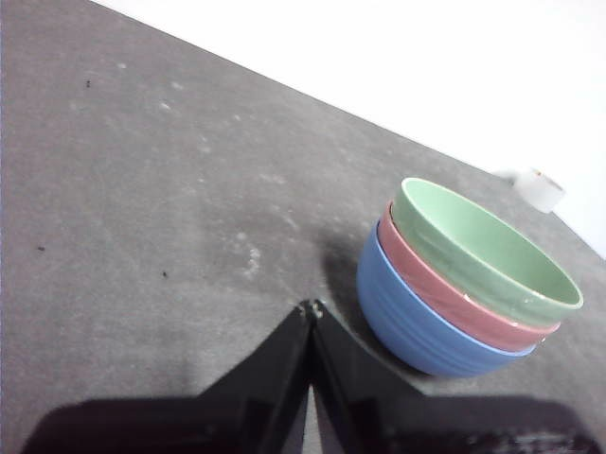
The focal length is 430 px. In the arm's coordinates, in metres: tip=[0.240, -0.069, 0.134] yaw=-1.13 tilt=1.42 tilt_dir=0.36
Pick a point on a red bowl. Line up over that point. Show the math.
Red bowl: pixel (474, 319)
Spot straight below the gripper: below the image
Gap right in the image ≈ 0.132 m
Gap up in the image ≈ 0.097 m
Image right, in the arm's axes = (cos(yaw), sin(yaw)) = (cos(-1.13), sin(-1.13)) = (0.427, -0.904)
Image up, in the arm's axes = (-sin(yaw), cos(yaw)) = (0.904, 0.427)
Move = gap right × image right + gap up × image up = 0.132 × (0.427, -0.904) + 0.097 × (0.904, 0.427) = (0.144, -0.078) m
Goal = tip + move = (0.240, -0.069) + (0.144, -0.078) = (0.384, -0.147) m
Distance to move = √(0.144² + (-0.078)²) = 0.164 m
Lined up already (within 0.02 m)? 0.164 ≥ 0.02, so no
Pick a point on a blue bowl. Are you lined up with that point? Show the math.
Blue bowl: pixel (407, 325)
Spot straight below the gripper: below the image
Gap right in the image ≈ 0.111 m
Gap up in the image ≈ 0.113 m
Image right, in the arm's axes = (cos(yaw), sin(yaw)) = (cos(-1.13), sin(-1.13)) = (0.427, -0.904)
Image up, in the arm's axes = (-sin(yaw), cos(yaw)) = (0.904, 0.427)
Move = gap right × image right + gap up × image up = 0.111 × (0.427, -0.904) + 0.113 × (0.904, 0.427) = (0.150, -0.052) m
Goal = tip + move = (0.240, -0.069) + (0.150, -0.052) = (0.390, -0.121) m
Distance to move = √(0.150² + (-0.052)²) = 0.159 m
Lined up (within 0.02 m)? 0.159 ≥ 0.02, so no
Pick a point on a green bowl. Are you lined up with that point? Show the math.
Green bowl: pixel (514, 286)
Spot straight below the gripper: below the image
Gap right in the image ≈ 0.135 m
Gap up in the image ≈ 0.097 m
Image right, in the arm's axes = (cos(yaw), sin(yaw)) = (cos(-1.13), sin(-1.13)) = (0.427, -0.904)
Image up, in the arm's axes = (-sin(yaw), cos(yaw)) = (0.904, 0.427)
Move = gap right × image right + gap up × image up = 0.135 × (0.427, -0.904) + 0.097 × (0.904, 0.427) = (0.145, -0.081) m
Goal = tip + move = (0.240, -0.069) + (0.145, -0.081) = (0.385, -0.150) m
Distance to move = √(0.145² + (-0.081)²) = 0.166 m
Lined up (within 0.02 m)? 0.166 ≥ 0.02, so no
